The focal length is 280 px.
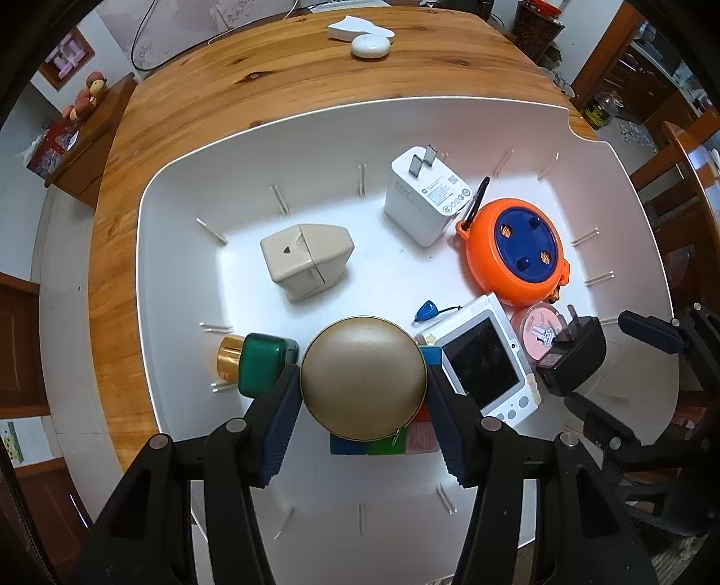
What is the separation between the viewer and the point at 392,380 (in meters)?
0.108

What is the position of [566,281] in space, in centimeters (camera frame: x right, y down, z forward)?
(15.4, -1.5, 16.5)

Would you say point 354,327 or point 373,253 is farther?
point 373,253

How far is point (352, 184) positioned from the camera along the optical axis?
17.8 centimetres

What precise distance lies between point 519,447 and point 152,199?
0.634 ft

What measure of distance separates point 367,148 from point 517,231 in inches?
4.29

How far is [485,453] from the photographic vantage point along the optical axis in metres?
0.067

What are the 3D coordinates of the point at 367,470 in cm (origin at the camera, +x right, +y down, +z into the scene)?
(0.4, 11.7, 16.5)

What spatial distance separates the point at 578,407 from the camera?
0.113 m

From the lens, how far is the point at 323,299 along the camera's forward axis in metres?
0.184

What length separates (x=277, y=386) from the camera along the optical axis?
0.098 metres

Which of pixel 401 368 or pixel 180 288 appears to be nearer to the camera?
pixel 401 368

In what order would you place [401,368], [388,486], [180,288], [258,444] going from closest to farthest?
[258,444], [401,368], [180,288], [388,486]

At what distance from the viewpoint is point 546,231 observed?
157 mm

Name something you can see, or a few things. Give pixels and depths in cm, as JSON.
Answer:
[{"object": "round gold tin", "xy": [362, 373], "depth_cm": 10.8}, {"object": "white bin", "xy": [179, 189], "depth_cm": 12.5}, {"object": "wooden table", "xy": [269, 90], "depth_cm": 22.3}, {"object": "green bottle", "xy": [261, 365], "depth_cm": 14.0}]

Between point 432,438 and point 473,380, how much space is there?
0.050 meters

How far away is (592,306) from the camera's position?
18.0cm
